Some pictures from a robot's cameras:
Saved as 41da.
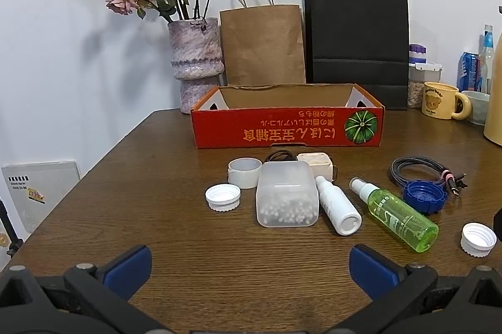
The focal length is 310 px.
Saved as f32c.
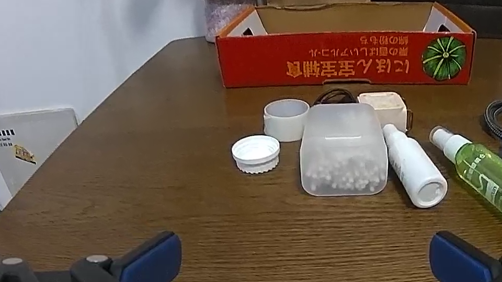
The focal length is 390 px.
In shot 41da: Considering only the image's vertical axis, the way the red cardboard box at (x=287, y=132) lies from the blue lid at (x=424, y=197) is up.
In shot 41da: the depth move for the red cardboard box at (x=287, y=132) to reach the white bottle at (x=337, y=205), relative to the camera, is closer
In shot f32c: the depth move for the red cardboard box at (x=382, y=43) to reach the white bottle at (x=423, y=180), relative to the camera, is closer
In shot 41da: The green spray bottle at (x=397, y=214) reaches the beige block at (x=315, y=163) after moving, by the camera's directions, 3 inches left, 2 inches up and 4 inches forward.
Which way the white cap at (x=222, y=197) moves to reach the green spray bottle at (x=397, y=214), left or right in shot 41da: right.
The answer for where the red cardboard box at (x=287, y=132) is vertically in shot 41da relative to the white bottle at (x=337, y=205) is up.
